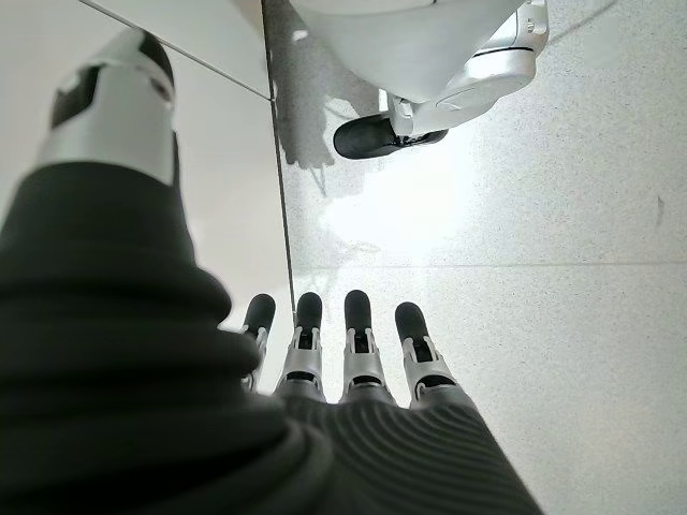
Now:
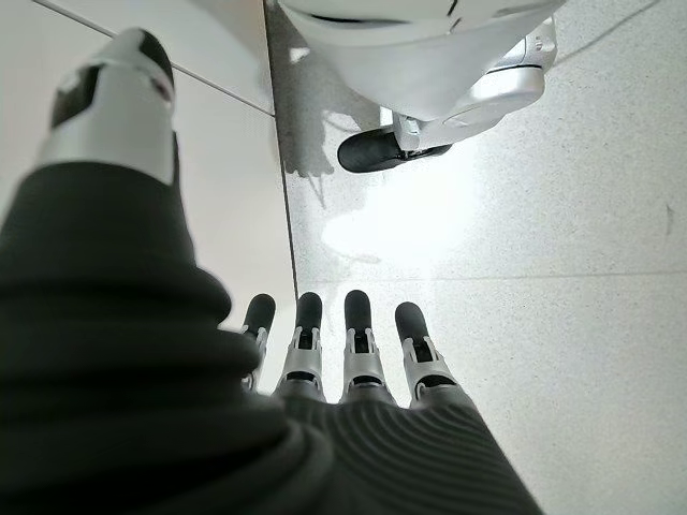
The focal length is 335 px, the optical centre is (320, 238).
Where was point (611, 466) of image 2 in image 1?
[594, 450]
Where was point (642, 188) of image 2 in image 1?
[634, 179]
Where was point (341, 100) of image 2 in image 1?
[338, 84]
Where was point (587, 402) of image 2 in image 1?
[573, 388]
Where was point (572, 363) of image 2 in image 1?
[559, 350]
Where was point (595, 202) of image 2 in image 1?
[587, 192]
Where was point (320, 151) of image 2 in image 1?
[316, 137]
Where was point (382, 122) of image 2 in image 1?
[379, 108]
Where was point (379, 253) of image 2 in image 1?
[373, 240]
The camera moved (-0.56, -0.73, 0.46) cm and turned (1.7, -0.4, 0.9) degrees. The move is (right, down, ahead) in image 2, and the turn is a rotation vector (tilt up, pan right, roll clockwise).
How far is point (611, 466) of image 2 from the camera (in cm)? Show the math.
Same point in image 1: (594, 450)
Lens distortion: too large to triangulate
Depth by eye ≈ 63.9 cm
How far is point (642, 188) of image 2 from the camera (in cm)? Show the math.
Same point in image 1: (634, 179)
Lens distortion: too large to triangulate
Depth by eye ≈ 55.0 cm
